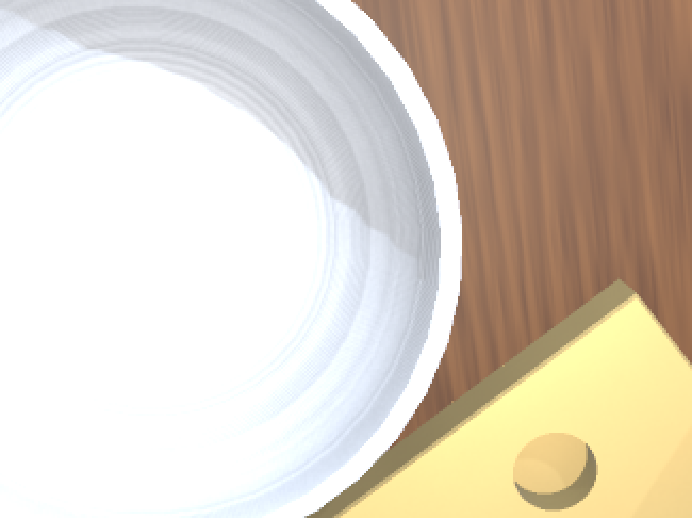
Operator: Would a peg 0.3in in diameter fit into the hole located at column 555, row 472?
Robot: yes
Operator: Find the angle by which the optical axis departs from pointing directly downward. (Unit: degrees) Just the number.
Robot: 13
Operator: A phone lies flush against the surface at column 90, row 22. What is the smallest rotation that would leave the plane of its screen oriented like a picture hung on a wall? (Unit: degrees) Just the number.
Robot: 54
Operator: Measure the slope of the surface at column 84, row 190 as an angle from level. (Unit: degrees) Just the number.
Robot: 0
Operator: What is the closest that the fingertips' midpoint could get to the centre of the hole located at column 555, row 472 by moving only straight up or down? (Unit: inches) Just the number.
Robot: 1.8
